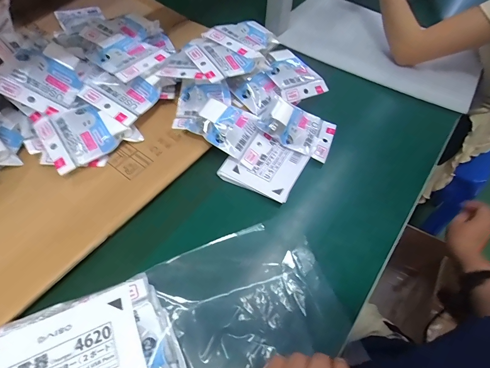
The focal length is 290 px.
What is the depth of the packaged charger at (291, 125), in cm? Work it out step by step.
Edge pixels: (261, 112), (330, 148)
Actual size ~ 13.3 cm
Size in the image = sqrt((330 - 261)**2 + (148 - 112)**2) = 78 px
Depth = focal length * actual size / size in the image = 290 * 13.3 / 78 = 49.4 cm
